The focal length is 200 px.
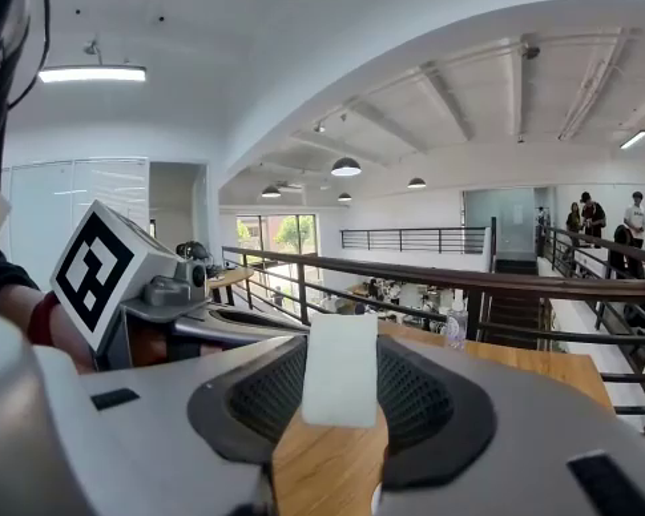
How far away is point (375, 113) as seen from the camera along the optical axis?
3606mm

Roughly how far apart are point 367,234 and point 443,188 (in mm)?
3089

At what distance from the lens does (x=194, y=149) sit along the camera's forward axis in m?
2.569

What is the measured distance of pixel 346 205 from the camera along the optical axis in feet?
25.352

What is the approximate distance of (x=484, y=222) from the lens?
4.982m

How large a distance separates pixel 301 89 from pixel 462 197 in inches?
226.25

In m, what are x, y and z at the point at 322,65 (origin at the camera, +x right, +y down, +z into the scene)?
(-0.029, -1.319, 1.045)

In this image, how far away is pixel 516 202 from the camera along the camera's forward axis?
4264 millimetres

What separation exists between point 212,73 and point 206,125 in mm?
800

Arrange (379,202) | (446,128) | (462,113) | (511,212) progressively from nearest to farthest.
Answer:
1. (462,113)
2. (446,128)
3. (511,212)
4. (379,202)

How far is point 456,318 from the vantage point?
0.483m

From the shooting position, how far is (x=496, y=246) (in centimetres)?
483.0

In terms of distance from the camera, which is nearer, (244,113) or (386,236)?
(244,113)

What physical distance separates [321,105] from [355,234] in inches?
255.81

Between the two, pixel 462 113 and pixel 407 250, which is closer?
pixel 462 113

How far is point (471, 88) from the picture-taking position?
238.7cm

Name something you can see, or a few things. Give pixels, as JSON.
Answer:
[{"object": "food", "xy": [343, 367]}]

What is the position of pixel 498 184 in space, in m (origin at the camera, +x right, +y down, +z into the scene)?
(4.872, -2.008, 4.182)
